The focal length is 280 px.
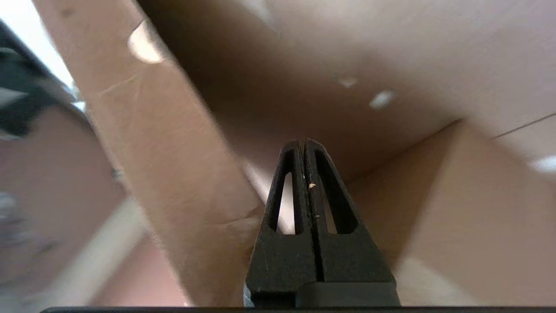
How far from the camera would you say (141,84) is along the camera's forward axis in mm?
150

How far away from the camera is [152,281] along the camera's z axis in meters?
1.333

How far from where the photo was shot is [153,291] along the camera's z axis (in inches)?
51.89

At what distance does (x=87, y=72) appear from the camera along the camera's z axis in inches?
5.77

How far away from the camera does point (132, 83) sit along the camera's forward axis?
15.0 centimetres

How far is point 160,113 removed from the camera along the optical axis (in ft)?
0.481
